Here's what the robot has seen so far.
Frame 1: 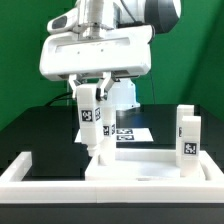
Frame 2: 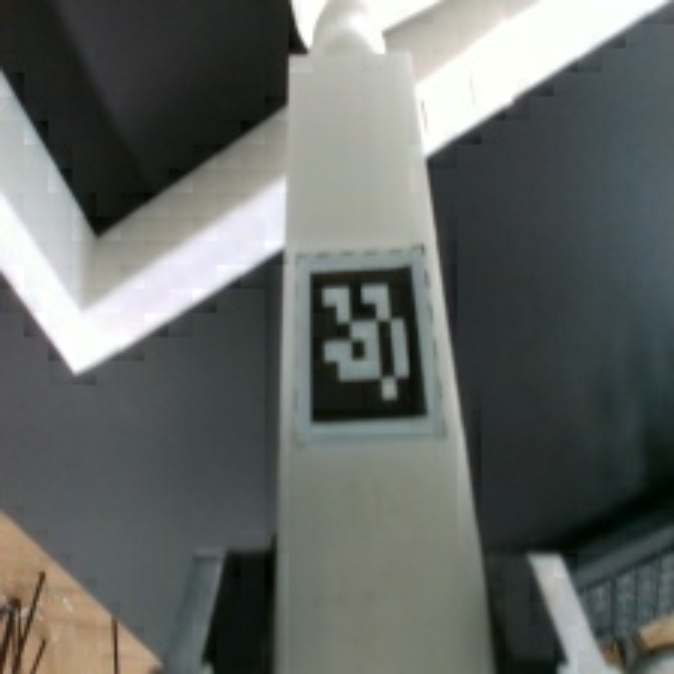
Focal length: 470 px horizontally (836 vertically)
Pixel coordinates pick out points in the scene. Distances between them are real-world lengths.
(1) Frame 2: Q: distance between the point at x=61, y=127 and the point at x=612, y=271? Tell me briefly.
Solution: It comes to 305 mm.
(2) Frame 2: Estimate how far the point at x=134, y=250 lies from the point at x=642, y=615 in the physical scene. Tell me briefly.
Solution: Around 485 mm.
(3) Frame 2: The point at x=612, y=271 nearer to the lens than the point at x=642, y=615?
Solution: yes
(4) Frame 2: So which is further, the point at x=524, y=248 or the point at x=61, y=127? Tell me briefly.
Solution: The point at x=524, y=248, I'd say.
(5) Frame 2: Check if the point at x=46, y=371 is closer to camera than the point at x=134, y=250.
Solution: no
